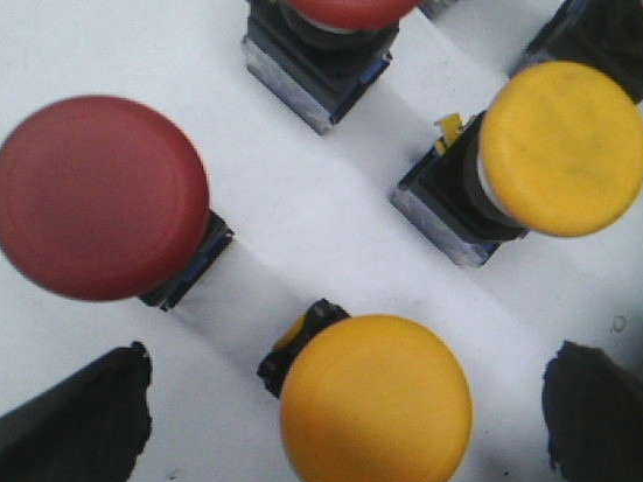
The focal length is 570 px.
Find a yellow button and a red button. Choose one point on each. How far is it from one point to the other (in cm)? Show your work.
Yellow button: pixel (377, 403), depth ≈ 11.0 cm
Red button: pixel (99, 198), depth ≈ 10.4 cm
Difference in the image plane ≈ 6.3 cm
Depth difference = 11.0 - 10.4 = 0.6 cm
Distance = √(difference in the image plane² + depth difference²) = √(6.3² + 0.6²) = 6.3 cm
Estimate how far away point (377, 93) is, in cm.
19.3
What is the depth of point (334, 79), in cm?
15.5
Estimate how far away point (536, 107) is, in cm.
12.2
